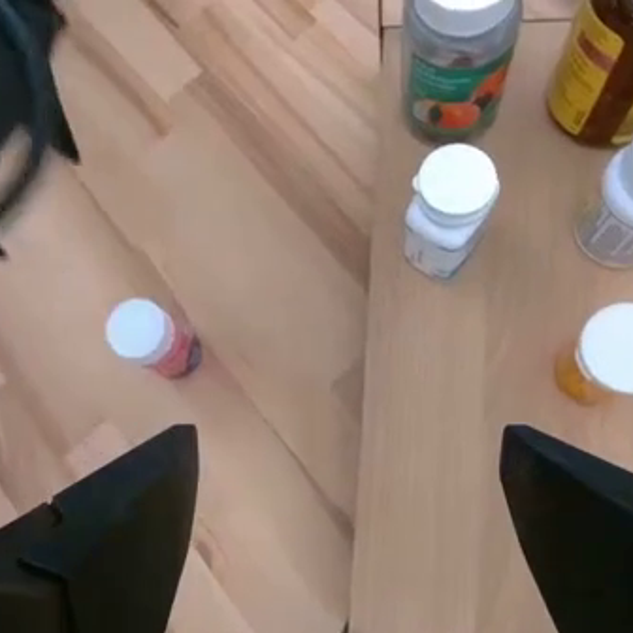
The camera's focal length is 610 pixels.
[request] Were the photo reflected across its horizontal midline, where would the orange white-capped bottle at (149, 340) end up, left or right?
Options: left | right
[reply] left
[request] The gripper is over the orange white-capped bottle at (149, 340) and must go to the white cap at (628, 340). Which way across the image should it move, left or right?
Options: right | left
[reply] right
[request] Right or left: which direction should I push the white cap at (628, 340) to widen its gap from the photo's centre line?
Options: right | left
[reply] right
